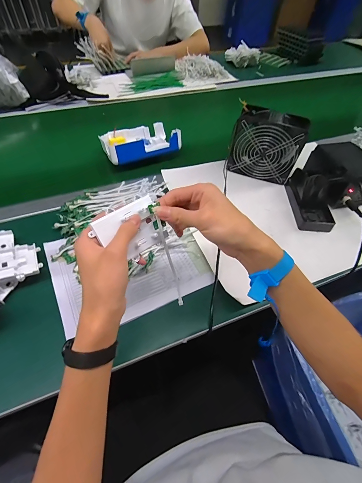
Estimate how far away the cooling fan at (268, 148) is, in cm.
60.5
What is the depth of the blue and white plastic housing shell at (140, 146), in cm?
66.0
